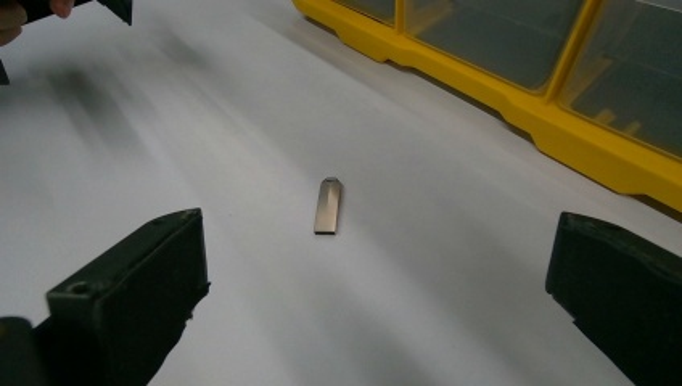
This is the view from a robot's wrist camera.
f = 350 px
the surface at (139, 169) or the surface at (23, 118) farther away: the surface at (23, 118)
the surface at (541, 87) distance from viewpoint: 8.0 inches
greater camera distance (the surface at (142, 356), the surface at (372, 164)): the surface at (372, 164)
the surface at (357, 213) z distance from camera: 8.0 inches
